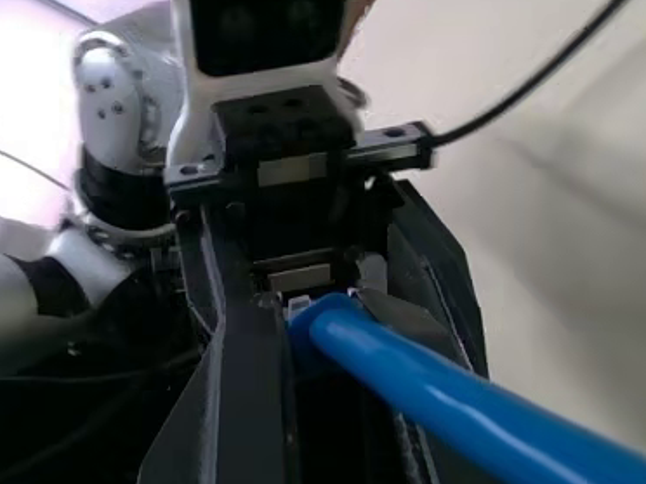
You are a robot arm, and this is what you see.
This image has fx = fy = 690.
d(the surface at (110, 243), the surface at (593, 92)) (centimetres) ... 24.3
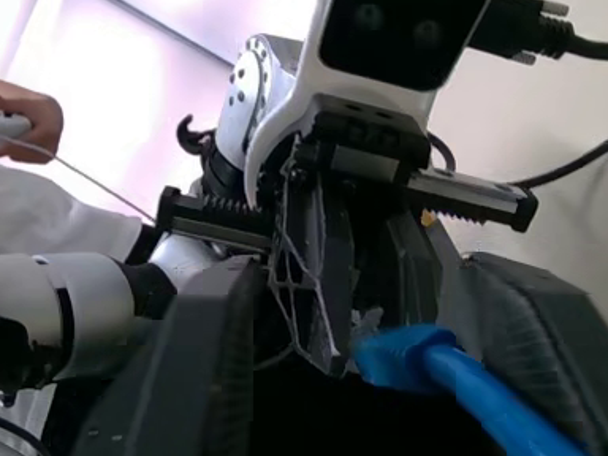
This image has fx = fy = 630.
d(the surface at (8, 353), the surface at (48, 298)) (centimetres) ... 3.2
